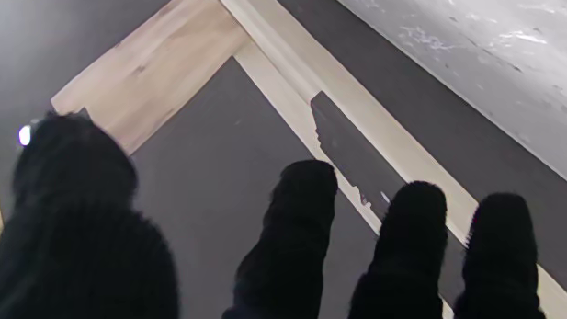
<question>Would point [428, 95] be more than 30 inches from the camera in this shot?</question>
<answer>no</answer>
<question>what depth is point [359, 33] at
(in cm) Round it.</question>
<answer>It's 54 centimetres away.</answer>
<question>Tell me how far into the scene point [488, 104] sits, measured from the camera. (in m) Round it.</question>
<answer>Estimated at 0.39 metres.</answer>
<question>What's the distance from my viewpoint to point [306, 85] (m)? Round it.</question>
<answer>0.61 metres or so.</answer>
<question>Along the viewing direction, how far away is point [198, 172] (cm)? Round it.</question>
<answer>It's 64 centimetres away.</answer>
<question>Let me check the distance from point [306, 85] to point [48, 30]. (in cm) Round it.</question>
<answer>approx 51 centimetres</answer>
